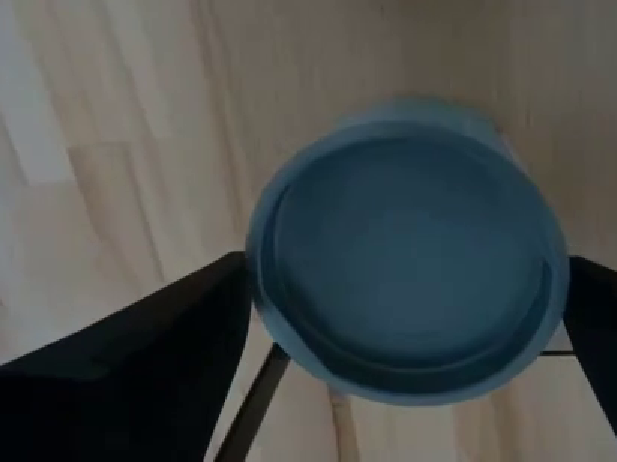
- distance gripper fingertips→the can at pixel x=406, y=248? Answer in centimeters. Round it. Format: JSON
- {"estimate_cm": 1}
